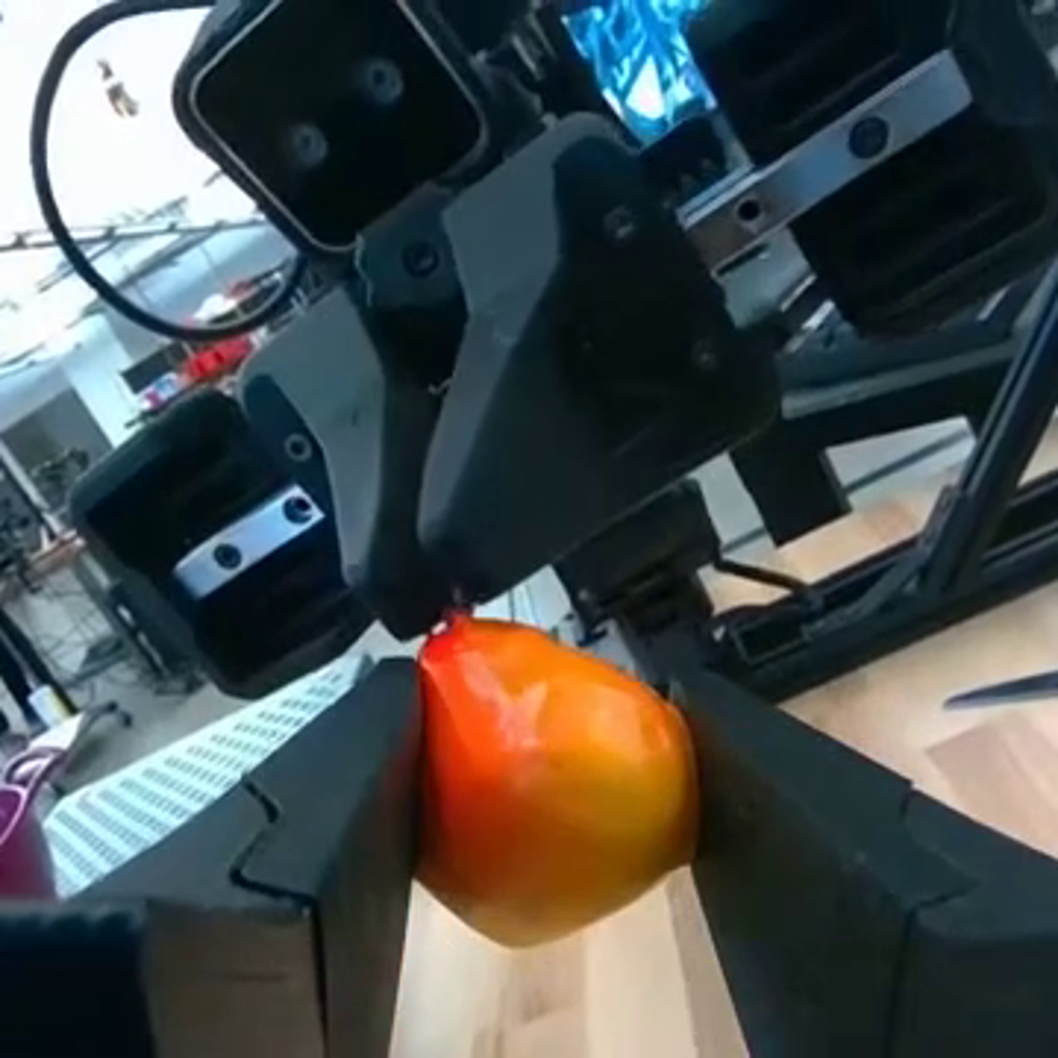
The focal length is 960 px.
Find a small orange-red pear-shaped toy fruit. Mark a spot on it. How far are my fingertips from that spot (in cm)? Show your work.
Where the fingertips would meet: at (549, 704), depth: about 11.0 cm
Small orange-red pear-shaped toy fruit: at (559, 803), depth: about 8.8 cm
Forward = object depth - fingertip depth = 8.8 - 11.0 = -2.2 cm
Right of the fingertips: about -0.1 cm
Down from the fingertips: about 0.6 cm
Total distance = sqrt(forward^2 + right^2 + down^2) = sqrt((-2.2)^2 + (-0.1)^2 + 0.6^2) = 2.3 cm
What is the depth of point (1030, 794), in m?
0.377
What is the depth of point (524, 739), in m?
0.090
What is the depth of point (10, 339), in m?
5.020
